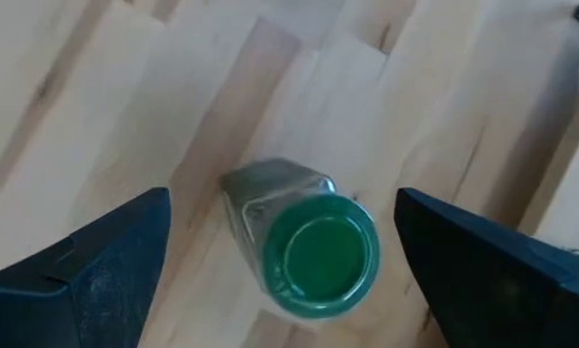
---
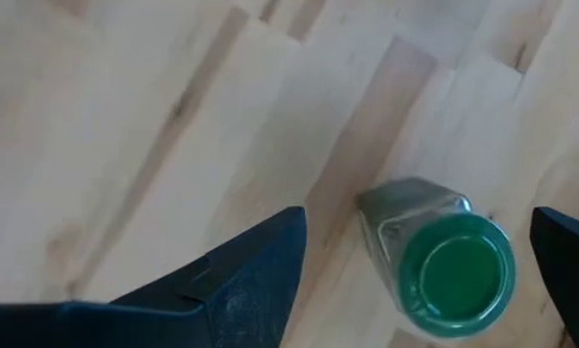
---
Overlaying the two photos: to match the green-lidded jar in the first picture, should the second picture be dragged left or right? Left.
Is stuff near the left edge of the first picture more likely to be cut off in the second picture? No.
